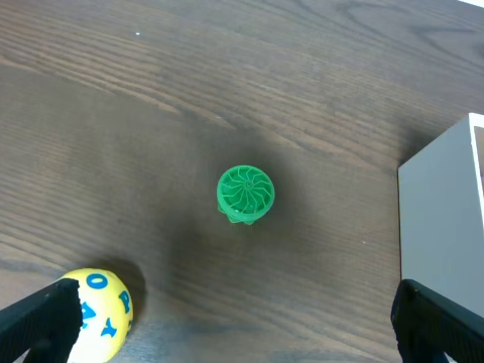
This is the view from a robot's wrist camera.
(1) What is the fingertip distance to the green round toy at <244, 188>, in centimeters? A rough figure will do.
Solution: ~20 centimeters
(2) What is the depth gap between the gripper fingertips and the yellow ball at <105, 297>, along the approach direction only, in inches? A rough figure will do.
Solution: ~3 inches
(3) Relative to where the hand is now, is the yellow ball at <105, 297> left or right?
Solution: left
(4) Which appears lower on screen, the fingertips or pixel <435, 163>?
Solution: the fingertips
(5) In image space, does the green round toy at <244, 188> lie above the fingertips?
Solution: yes
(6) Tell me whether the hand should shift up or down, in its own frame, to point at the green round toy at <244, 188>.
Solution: down
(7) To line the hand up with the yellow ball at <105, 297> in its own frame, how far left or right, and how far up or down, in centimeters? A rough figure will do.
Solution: left by 8 centimeters; down by 9 centimeters
